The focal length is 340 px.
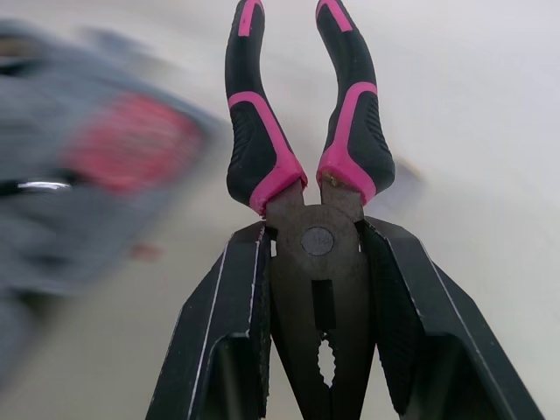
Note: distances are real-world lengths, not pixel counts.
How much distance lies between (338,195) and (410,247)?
1.02 inches

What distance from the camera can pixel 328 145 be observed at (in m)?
0.097

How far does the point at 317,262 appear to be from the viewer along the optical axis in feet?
0.270

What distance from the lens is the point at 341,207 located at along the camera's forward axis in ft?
0.293

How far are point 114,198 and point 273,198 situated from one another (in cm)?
11.5

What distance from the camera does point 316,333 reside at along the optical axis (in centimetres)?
7.7

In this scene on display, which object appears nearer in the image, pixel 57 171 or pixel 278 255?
pixel 278 255

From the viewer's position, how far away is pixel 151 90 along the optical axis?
8.65 inches

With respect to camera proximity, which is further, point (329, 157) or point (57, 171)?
point (57, 171)

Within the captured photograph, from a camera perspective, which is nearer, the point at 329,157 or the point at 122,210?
the point at 329,157

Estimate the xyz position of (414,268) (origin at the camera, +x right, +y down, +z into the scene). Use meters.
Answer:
(0.026, 0.011, 0.065)

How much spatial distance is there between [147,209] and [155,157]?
3.4 centimetres

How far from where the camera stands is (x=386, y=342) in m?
0.071

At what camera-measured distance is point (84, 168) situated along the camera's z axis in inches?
7.07

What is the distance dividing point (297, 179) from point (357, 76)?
3.9 cm

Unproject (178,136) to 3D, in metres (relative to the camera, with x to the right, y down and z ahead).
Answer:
(-0.058, -0.043, 0.200)

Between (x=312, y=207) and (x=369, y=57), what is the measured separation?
0.057m

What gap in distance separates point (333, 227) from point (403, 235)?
1.7 cm

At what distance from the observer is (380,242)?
0.250ft

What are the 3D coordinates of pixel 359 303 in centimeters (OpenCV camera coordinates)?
(1.8, 2.1, 7.8)

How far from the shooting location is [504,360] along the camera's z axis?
5.5cm
